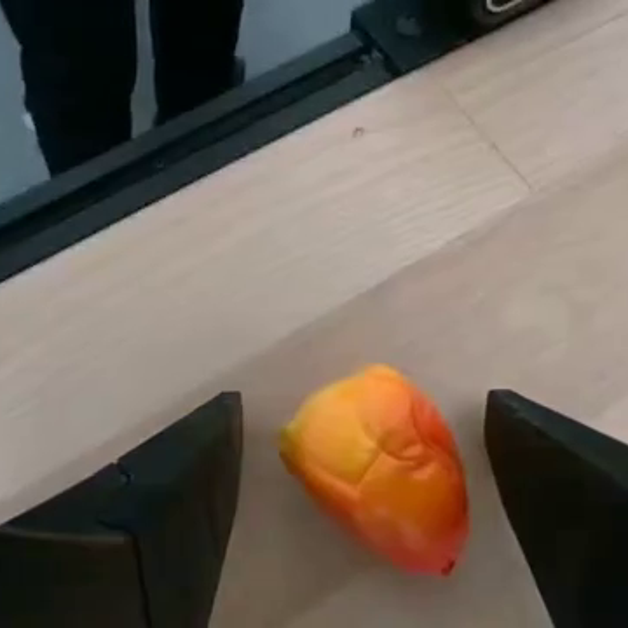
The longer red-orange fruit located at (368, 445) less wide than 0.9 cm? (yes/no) No
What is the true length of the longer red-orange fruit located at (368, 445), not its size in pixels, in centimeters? ~3.3 cm
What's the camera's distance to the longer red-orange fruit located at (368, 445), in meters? ~0.085 m
